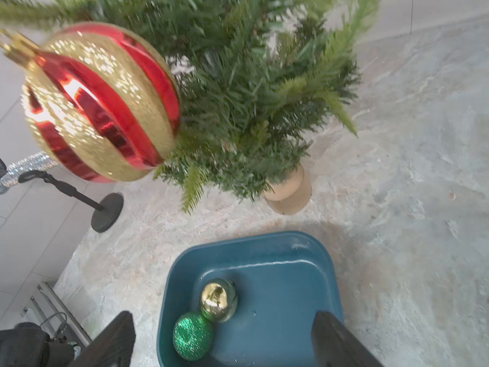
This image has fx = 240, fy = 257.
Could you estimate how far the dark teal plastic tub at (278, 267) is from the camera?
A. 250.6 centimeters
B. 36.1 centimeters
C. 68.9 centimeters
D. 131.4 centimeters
B. 36.1 centimeters
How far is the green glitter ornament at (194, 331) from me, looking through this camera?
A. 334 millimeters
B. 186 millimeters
A. 334 millimeters
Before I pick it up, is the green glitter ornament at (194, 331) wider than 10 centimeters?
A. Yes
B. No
B. No
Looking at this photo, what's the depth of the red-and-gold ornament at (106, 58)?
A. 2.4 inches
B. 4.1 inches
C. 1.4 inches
B. 4.1 inches
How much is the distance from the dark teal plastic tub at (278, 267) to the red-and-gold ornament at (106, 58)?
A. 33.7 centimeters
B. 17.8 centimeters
A. 33.7 centimeters
